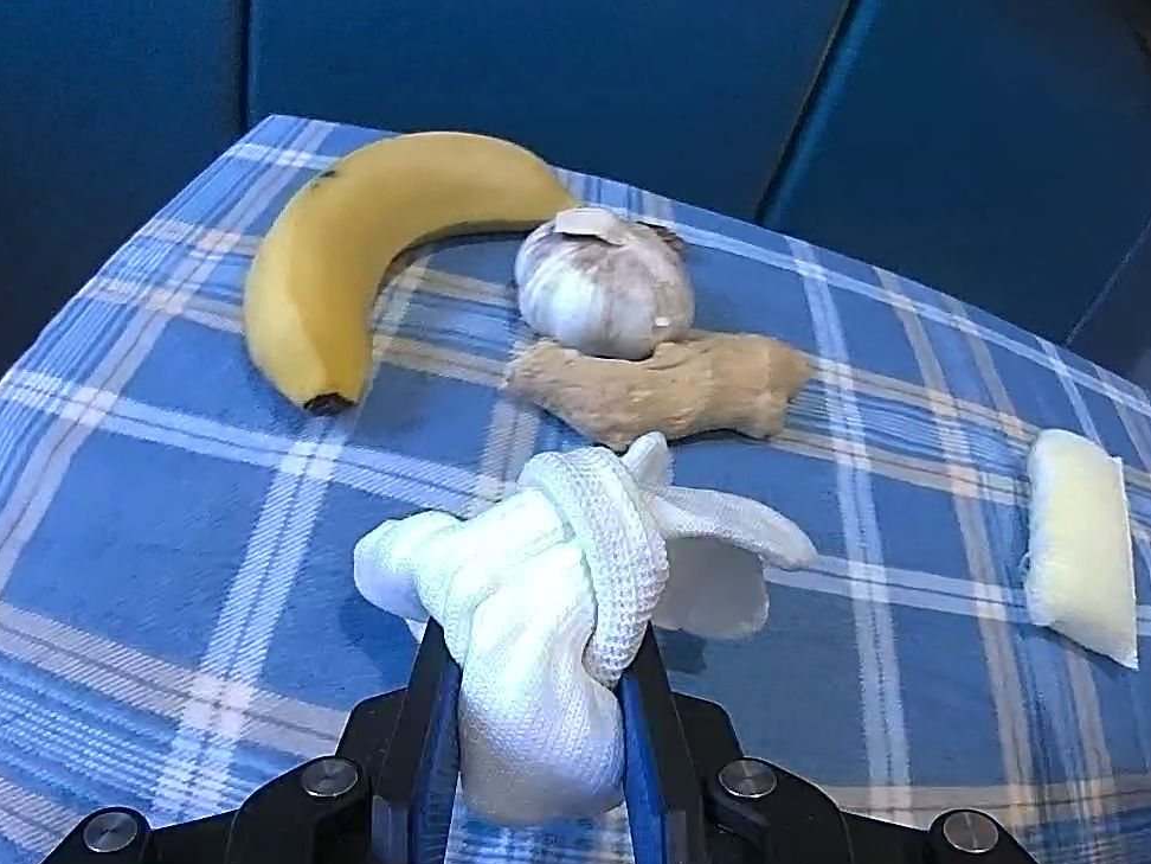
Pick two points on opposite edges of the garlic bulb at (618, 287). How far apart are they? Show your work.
Physical size ≈ 5.6 cm
Edges: (515, 257), (694, 310)
Size in the image = √((694 − 515)² + (310 − 257)²) = 187 px
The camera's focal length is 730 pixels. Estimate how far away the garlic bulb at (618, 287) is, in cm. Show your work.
Depth = focal length × physical size / size in the image = 730 × 5.6 / 187 = 21.9 cm
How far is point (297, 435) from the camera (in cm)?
18.0
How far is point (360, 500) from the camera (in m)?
0.171
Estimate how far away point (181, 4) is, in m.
0.335
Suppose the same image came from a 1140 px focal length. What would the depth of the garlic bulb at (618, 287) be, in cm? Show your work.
Depth = focal length × physical size / size in the image = 1140 × 5.6 / 187 = 34.1 cm
